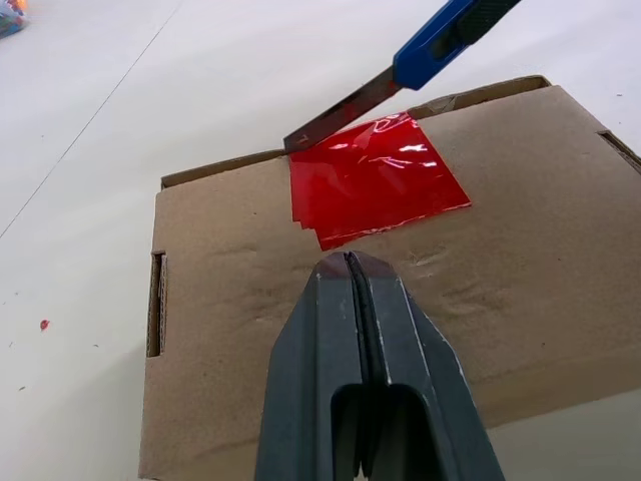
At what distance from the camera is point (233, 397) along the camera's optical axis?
91mm

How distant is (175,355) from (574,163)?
0.414ft

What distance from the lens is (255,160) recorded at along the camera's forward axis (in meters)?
0.145

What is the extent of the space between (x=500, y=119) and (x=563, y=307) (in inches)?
2.81

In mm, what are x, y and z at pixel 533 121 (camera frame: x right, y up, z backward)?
(72, 41, -131)

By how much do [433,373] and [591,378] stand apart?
0.051 meters

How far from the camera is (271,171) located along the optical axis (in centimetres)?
13.7

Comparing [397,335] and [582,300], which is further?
[582,300]

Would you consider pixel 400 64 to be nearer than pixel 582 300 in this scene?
No

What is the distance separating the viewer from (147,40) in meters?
0.405

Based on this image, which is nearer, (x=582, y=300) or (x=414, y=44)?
(x=582, y=300)

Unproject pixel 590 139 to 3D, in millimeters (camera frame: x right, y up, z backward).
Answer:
(86, 32, -123)

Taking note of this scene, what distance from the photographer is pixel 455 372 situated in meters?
0.062

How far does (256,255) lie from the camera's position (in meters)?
0.116

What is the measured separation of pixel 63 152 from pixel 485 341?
32.7cm

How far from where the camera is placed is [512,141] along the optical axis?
5.01 inches

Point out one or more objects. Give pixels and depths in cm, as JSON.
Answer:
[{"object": "red tape", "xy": [372, 178], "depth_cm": 12.8}]

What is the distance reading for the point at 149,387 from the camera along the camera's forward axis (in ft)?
0.308
